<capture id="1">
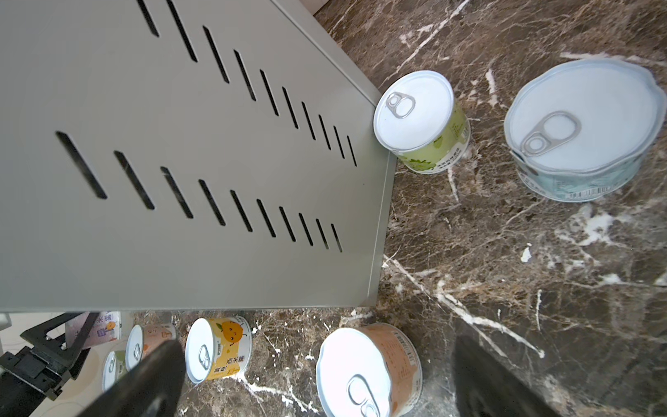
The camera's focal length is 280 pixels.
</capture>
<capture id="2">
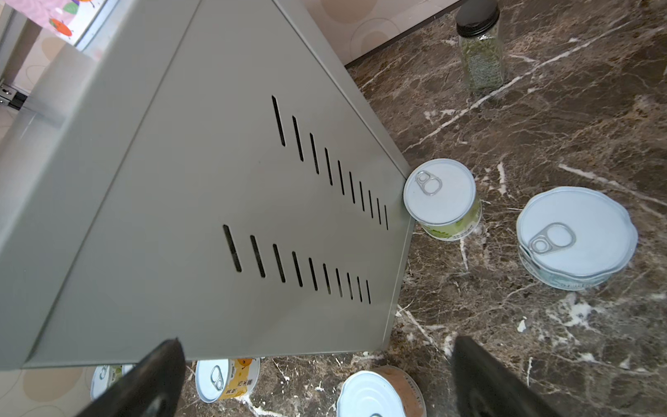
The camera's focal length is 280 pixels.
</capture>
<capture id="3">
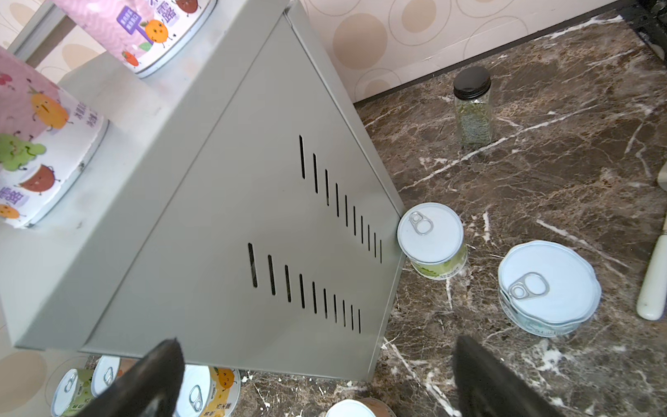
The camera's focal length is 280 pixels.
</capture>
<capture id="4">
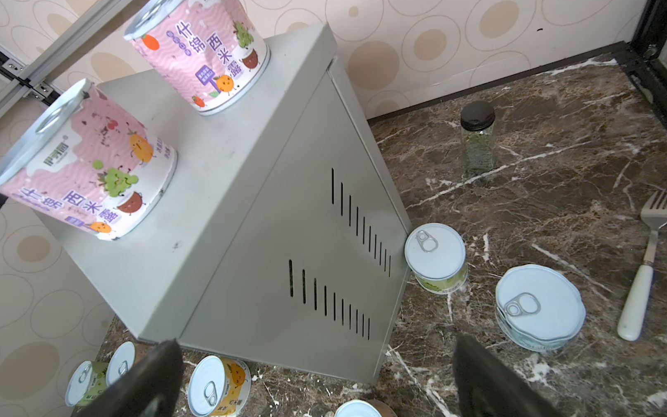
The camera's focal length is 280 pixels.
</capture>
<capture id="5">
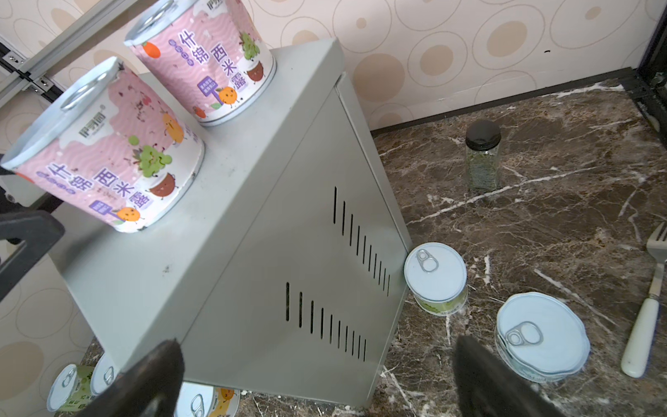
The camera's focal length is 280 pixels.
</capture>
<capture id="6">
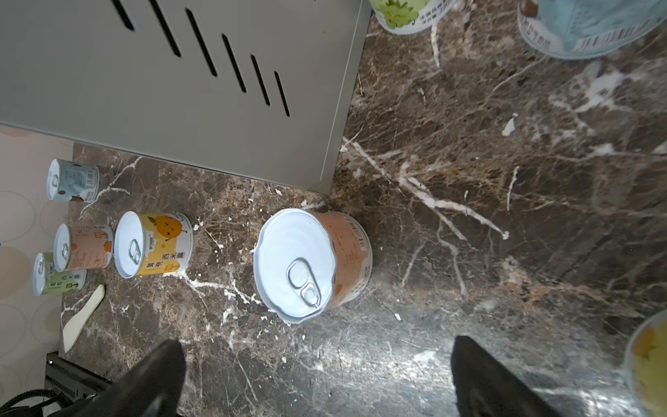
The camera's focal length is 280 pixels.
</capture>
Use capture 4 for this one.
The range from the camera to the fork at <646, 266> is 13.0 inches.
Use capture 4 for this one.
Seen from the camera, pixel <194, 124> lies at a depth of 8.0 inches.
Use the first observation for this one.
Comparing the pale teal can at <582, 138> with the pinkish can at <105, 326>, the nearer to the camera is the pale teal can.
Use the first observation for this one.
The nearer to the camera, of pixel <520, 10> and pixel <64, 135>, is pixel <64, 135>.
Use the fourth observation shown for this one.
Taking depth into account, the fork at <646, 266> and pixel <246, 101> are 17.6 inches apart.
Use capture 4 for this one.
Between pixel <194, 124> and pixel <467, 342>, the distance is 8.3 inches.
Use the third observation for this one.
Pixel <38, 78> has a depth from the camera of 5.1 inches.
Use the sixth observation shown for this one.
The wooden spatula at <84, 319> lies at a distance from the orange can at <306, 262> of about 23.0 inches.
